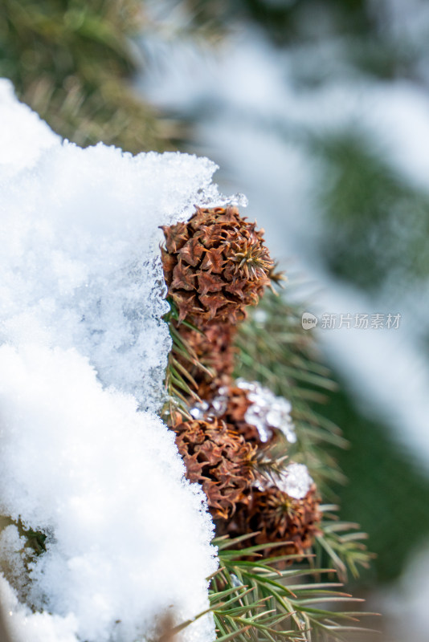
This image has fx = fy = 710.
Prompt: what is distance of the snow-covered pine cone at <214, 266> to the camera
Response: Close to 0.200 m.

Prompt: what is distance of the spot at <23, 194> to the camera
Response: Close to 0.205 m.

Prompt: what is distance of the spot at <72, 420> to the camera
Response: Close to 0.181 m.

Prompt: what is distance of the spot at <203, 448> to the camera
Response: Close to 0.204 m.

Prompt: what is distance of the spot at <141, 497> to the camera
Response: Close to 0.176 m.

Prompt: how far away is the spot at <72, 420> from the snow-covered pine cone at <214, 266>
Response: roughly 0.058 m

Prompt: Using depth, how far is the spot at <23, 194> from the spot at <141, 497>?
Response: approx 0.093 m

